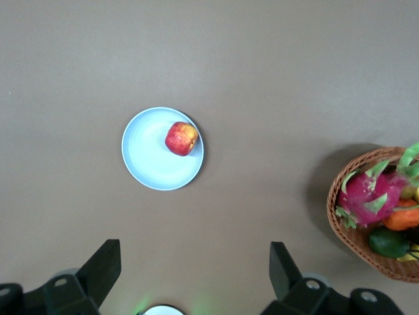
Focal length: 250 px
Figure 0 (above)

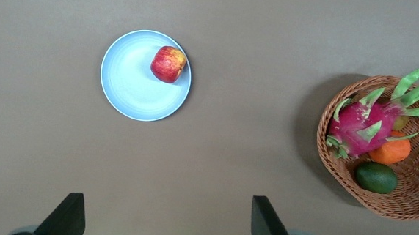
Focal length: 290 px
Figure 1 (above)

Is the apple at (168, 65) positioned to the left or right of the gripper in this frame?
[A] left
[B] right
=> A
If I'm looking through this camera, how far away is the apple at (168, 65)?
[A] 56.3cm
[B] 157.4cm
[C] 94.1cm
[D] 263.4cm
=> A
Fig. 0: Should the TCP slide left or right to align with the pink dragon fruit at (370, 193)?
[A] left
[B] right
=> B
